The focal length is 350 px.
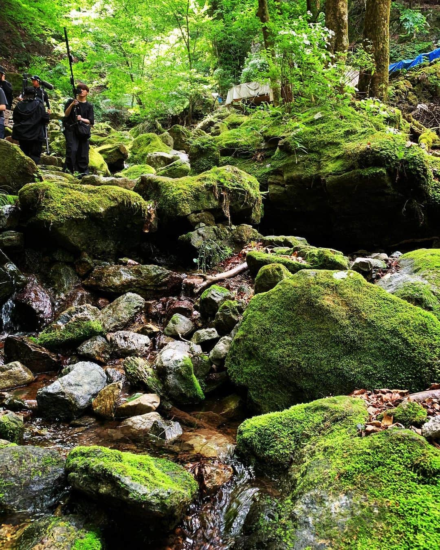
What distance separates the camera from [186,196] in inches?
302

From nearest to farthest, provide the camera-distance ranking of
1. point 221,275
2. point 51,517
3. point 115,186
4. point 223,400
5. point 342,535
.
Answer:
point 342,535, point 51,517, point 223,400, point 221,275, point 115,186

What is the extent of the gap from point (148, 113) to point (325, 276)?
54.3 ft

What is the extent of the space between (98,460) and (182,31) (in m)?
21.2

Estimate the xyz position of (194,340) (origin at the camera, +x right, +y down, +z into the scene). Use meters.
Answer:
(-0.37, 0.94, 5.04)

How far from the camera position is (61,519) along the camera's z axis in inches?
89.0

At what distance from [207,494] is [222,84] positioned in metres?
23.6

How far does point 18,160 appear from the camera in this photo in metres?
7.46

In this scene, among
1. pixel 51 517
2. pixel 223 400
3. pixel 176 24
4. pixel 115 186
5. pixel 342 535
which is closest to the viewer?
pixel 342 535

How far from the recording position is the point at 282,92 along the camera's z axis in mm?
9891

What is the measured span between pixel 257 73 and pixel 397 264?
27.3 ft

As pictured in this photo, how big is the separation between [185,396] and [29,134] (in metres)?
8.33

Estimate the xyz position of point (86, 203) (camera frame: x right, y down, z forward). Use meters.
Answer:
(-2.65, -1.42, 7.02)

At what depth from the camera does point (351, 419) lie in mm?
2523

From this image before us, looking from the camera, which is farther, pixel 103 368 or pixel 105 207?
pixel 105 207

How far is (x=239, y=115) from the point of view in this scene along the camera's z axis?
1755cm

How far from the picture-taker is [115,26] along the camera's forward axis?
61.6 feet

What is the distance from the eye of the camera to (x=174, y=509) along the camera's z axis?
89.5 inches

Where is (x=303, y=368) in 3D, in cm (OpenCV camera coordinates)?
(81, 91, 343)

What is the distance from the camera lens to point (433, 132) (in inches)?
478

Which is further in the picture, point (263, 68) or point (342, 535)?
point (263, 68)

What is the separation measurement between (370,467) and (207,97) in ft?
69.9

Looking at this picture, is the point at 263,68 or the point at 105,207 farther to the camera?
the point at 263,68
